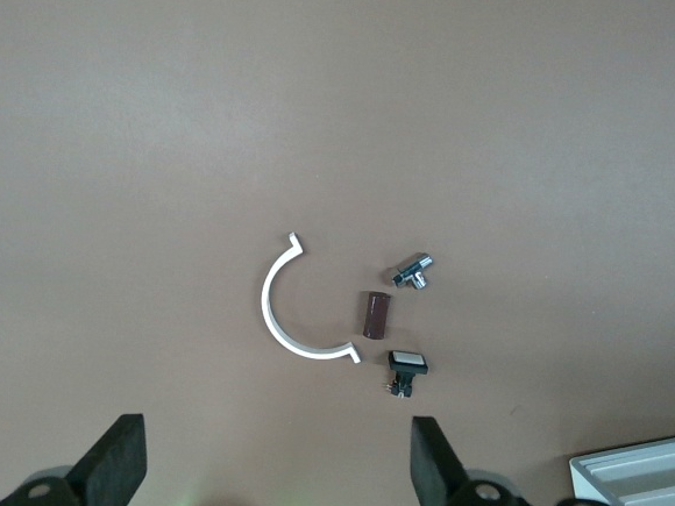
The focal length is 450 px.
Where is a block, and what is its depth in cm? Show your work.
Pixel: (377, 313)
Edge pixels: (373, 339), (379, 292)
Span in the image = √((379 - 373)² + (339 - 292)²) = 47 px
Actual span ≈ 6.5 cm
Distance = focal length × actual span / span in the image = 450 × 6.5 / 47 = 62.2 cm
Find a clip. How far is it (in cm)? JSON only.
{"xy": [269, 312], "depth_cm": 62.0}
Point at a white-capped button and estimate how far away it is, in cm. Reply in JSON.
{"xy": [406, 365], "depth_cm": 61.3}
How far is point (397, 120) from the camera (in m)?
0.588
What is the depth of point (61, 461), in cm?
69.2
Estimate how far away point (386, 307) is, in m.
0.612
